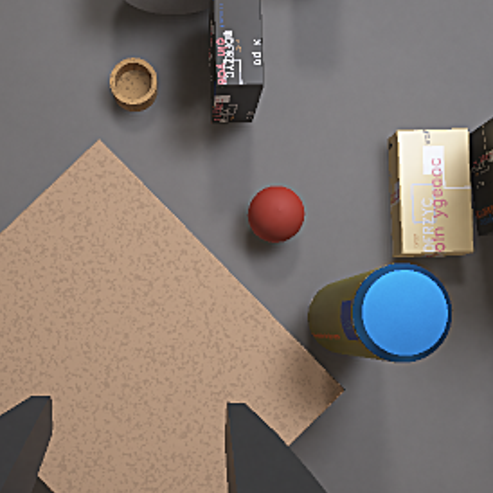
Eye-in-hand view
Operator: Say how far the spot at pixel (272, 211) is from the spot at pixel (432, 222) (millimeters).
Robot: ~116 mm
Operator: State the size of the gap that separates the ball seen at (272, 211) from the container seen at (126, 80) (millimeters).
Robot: ~103 mm
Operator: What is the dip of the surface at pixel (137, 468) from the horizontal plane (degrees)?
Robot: ~0 deg
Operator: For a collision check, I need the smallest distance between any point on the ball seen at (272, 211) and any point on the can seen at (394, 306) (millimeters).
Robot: ~42 mm
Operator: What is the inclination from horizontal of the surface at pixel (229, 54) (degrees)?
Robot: ~0 deg
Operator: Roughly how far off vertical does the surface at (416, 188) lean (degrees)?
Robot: ~90 deg
